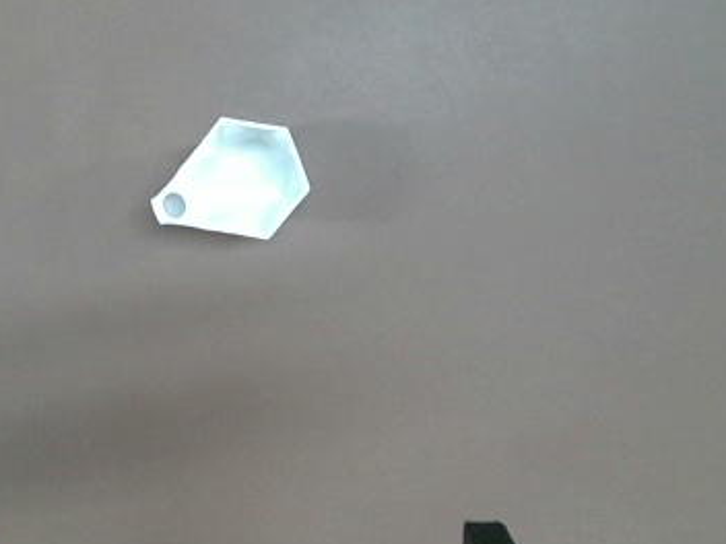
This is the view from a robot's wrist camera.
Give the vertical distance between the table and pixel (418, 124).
0 centimetres.

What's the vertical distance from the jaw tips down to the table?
48 centimetres.

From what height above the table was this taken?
63 centimetres.

